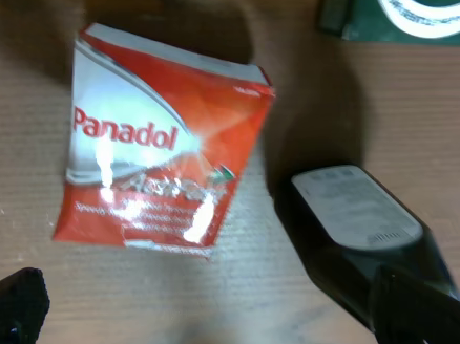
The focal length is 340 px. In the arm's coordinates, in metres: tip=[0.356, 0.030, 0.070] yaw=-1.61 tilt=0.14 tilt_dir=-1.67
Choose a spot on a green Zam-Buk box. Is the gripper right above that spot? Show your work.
Green Zam-Buk box: at (415, 8)
Where the gripper would land: (182, 198)
Error right in the image ≈ 0.085 m
Error up in the image ≈ 0.069 m
Image right, in the arm's axes = (cos(yaw), sin(yaw)) = (cos(-1.61), sin(-1.61)) = (-0.039, -0.999)
Image up, in the arm's axes = (-sin(yaw), cos(yaw)) = (0.999, -0.039)
Move = error right · image right + error up · image up = 0.085 · (-0.039, -0.999) + 0.069 · (0.999, -0.039) = (0.066, -0.088) m
Target = tip + move = (0.356, 0.030) + (0.066, -0.088) = (0.422, -0.058) m
Length of the move = √(0.066² + (-0.088)²) = 0.110 m
Lined up (within 0.02 m)? 0.110 ≥ 0.02, so no
